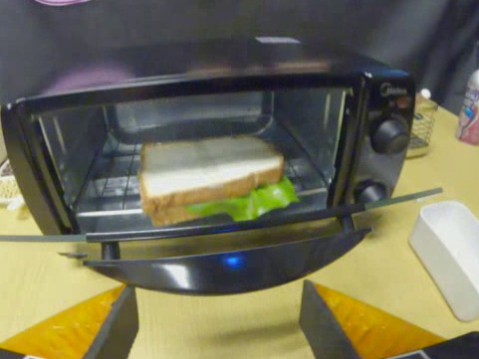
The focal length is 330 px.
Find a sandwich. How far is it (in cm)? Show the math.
Position in the image: (212, 176)
Edge pixels: (140, 186), (284, 174)
Apparent span = sqrt((284 - 140)^2 + (186 - 174)^2) = 144 px
True span ≈ 11.3 cm
Depth = focal length * true span / apparent span = 330 * 11.3 / 144 = 25.9 cm
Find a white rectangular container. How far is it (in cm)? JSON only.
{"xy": [469, 278], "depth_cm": 21.1}
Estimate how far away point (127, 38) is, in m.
0.62
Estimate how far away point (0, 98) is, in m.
0.66
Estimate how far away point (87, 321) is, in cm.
10.1
